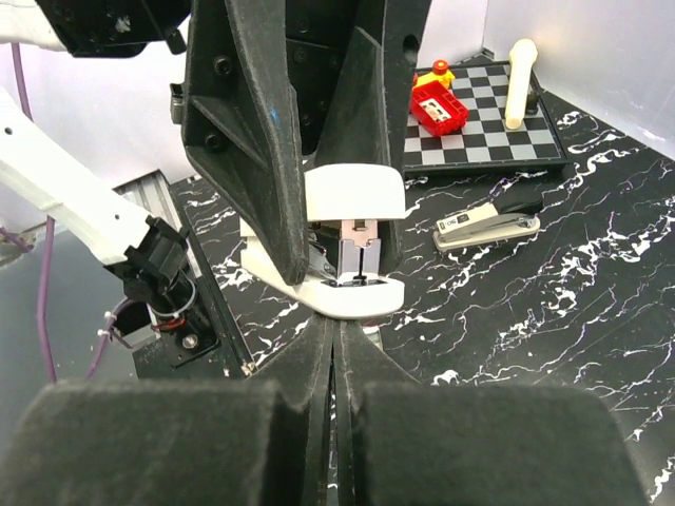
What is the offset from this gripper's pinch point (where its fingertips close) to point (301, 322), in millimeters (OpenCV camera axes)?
(-48, 67, 403)

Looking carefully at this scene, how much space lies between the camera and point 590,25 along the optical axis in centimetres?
68.3

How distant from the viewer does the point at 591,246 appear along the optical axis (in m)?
0.565

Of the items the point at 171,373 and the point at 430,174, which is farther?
the point at 430,174

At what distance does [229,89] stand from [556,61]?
822 millimetres

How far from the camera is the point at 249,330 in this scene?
55.4 centimetres

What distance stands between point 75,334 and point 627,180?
2.792ft

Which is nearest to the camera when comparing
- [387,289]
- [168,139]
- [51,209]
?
[387,289]

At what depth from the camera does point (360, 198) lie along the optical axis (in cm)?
12.1

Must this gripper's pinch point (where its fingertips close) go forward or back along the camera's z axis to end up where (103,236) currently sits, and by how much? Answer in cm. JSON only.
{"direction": "forward", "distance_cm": 28.7}

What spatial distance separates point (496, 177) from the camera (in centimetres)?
66.6

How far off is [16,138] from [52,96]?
0.998 feet

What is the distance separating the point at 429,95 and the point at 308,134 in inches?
24.77

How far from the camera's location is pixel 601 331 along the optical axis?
49.1cm

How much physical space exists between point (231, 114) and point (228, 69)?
0.015 metres

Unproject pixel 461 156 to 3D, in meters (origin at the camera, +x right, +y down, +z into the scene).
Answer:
(0.202, -0.165, 0.675)

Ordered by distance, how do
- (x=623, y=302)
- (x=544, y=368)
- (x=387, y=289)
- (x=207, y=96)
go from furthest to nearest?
1. (x=623, y=302)
2. (x=544, y=368)
3. (x=207, y=96)
4. (x=387, y=289)

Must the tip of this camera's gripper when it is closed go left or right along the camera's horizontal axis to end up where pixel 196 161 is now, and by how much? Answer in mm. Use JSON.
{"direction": "left", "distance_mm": 53}

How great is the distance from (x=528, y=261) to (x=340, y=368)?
54.3cm

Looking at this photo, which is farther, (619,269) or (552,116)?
(552,116)

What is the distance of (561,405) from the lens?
0.106 ft

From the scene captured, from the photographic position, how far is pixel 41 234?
721 mm

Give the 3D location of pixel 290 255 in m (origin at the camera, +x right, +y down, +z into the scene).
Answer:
(-0.014, 0.000, 0.124)

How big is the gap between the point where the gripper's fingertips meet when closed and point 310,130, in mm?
83

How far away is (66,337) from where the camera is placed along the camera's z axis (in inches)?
23.01

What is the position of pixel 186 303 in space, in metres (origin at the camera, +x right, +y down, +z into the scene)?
(-0.210, 0.063, 0.571)

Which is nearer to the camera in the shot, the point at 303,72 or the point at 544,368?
the point at 303,72
